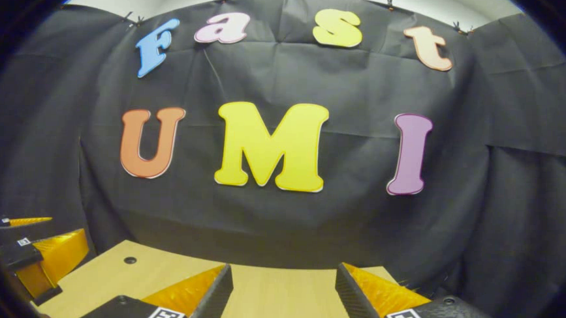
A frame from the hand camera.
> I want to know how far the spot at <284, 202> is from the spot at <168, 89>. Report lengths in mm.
653 millimetres.
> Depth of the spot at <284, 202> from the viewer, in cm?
63.2 centimetres.
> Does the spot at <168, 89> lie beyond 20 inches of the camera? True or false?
True.
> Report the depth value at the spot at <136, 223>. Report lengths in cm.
64.1 centimetres.
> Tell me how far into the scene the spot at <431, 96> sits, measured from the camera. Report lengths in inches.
23.6 inches.
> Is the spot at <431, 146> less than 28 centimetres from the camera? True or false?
False.
